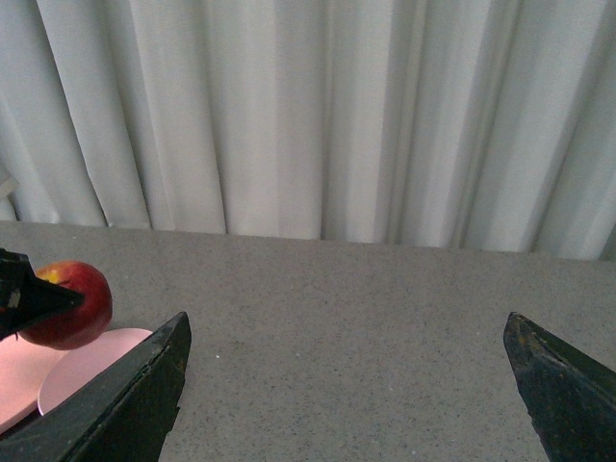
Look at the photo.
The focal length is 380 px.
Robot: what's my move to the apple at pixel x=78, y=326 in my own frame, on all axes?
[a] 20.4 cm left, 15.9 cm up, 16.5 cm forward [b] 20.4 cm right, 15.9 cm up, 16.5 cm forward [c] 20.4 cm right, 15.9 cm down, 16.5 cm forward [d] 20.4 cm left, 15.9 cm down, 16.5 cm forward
d
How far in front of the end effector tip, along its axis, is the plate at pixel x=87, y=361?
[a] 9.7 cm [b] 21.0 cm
b
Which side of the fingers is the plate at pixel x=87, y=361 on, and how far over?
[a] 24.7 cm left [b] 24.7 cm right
a
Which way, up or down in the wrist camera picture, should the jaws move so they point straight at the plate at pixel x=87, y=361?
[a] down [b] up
a
